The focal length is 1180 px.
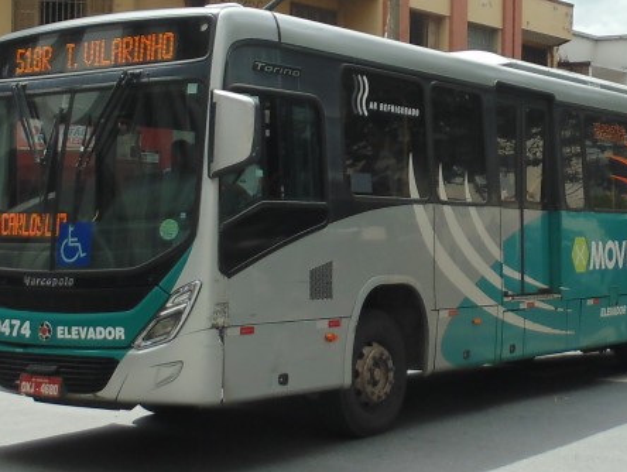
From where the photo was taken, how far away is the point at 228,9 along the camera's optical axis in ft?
26.8

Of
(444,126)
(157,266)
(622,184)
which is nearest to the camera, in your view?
(157,266)

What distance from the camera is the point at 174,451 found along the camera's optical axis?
9031mm

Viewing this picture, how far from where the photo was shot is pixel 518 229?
1139 cm

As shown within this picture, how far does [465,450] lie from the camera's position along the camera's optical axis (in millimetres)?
9057

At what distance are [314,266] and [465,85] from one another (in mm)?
2865

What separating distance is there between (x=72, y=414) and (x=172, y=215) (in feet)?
11.6

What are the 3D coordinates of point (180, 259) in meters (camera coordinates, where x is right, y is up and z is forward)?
(-0.87, -0.15, 7.78)

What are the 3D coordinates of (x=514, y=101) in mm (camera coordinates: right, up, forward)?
(1960, 1313, 11451)

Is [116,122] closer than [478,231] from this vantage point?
Yes

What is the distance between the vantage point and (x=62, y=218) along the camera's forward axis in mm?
8198

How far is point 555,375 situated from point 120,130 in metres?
7.65

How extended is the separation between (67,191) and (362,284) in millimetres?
2401

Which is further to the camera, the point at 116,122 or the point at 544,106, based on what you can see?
the point at 544,106

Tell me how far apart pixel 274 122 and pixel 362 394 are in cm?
236

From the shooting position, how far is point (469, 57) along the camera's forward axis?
11329 mm

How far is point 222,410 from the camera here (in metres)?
11.0

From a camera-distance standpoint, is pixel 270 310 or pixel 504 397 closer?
pixel 270 310

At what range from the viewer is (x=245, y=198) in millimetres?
8124

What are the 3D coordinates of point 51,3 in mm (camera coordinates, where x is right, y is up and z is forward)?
(-4946, 4388, 22409)

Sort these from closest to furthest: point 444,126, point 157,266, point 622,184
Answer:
point 157,266 < point 444,126 < point 622,184

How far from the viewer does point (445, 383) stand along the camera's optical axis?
13145mm

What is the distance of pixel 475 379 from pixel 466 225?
3504 mm
